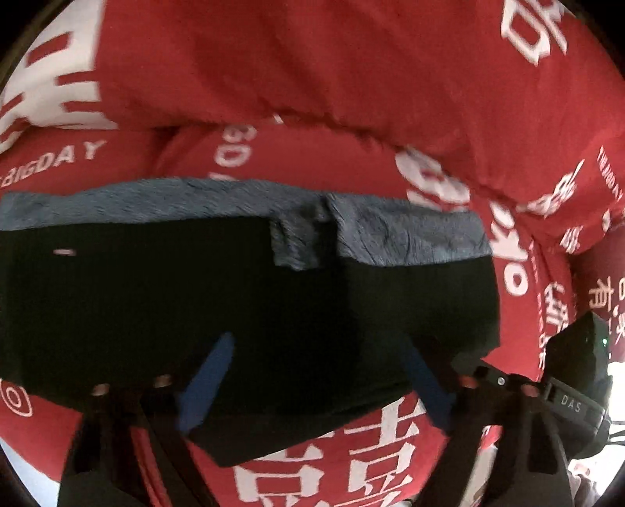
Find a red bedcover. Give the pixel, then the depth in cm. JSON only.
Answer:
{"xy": [352, 78], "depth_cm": 18.3}

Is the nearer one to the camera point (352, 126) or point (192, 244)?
point (192, 244)

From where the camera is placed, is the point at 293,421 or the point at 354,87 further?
the point at 354,87

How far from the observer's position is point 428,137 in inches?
10.16

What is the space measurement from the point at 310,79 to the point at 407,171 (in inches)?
6.17

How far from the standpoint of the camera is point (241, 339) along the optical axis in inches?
5.96

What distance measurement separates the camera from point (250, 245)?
6.78 inches

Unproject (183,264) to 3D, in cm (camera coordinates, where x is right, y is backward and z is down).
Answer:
(-9.0, -15.5, 0.0)

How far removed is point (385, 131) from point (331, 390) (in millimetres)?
290

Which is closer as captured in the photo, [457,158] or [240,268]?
[240,268]

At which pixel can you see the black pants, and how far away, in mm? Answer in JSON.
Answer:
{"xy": [250, 304], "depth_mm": 160}

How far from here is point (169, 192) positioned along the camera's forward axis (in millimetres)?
162

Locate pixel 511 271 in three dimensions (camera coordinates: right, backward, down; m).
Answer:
(0.301, -0.274, 0.009)

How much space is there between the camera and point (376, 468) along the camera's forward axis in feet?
0.466

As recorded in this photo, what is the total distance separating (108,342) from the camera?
0.405ft

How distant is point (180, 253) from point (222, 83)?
0.167 meters

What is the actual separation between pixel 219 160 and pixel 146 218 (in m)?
0.087

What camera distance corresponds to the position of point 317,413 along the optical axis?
0.481ft

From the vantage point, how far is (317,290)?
0.567 ft
